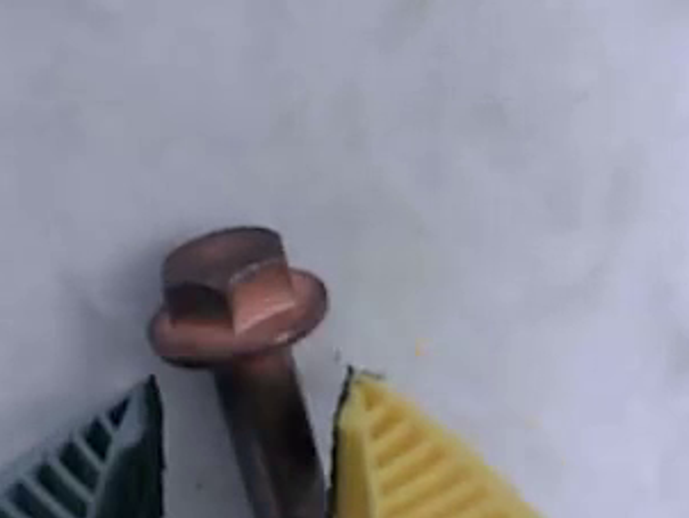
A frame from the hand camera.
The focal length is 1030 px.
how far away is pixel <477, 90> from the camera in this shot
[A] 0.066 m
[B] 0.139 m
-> [B]
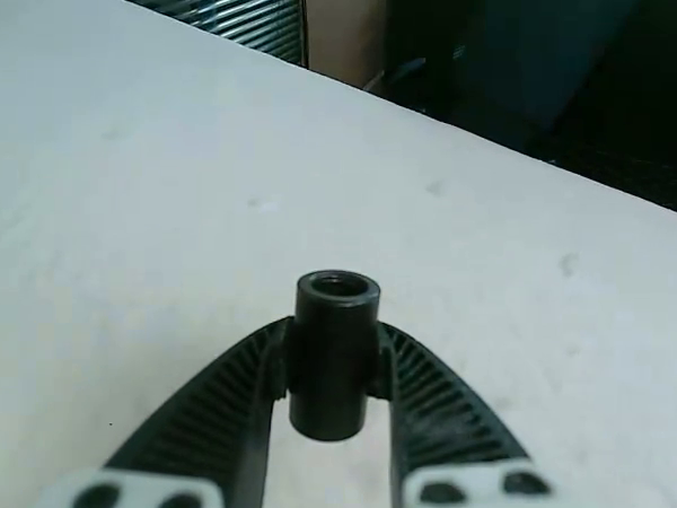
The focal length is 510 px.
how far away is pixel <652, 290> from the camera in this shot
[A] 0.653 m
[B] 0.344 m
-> [B]
